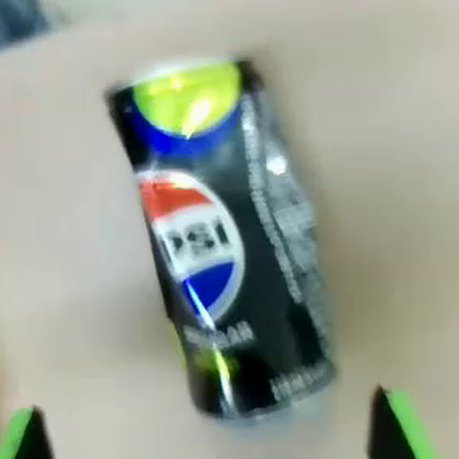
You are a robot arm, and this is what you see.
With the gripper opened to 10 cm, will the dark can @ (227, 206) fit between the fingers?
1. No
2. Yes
2
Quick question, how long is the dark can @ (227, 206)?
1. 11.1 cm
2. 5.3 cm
1
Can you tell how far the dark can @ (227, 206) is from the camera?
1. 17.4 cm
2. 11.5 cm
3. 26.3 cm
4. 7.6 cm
1
